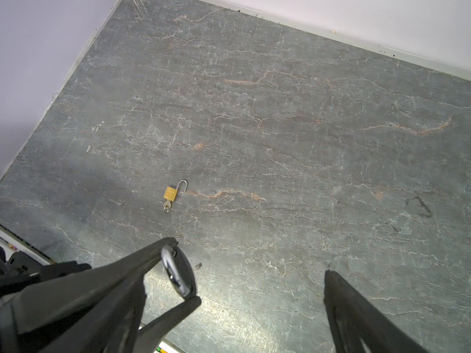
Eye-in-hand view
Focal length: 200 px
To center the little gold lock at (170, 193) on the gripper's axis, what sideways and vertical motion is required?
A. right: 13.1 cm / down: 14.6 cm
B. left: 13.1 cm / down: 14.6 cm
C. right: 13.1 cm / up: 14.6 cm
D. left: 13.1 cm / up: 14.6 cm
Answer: B
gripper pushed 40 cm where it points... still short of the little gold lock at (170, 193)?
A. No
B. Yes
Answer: A
